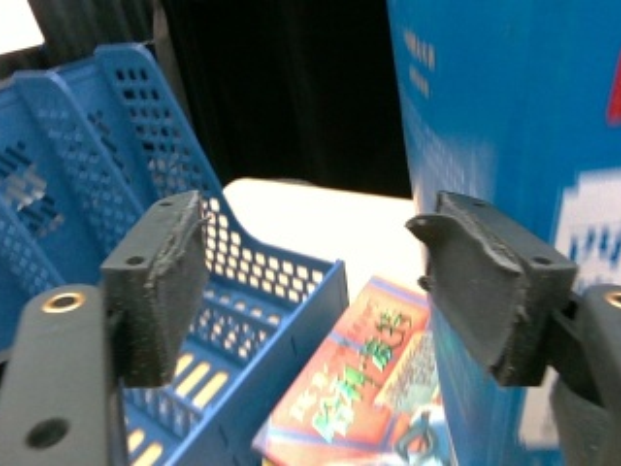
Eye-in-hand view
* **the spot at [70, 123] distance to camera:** 32.4 cm
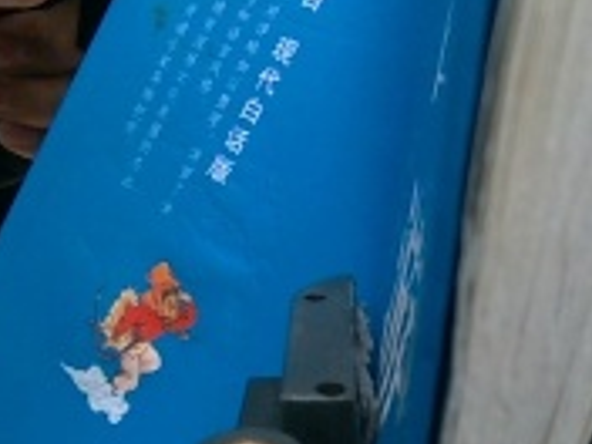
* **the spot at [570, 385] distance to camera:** 6.2 cm
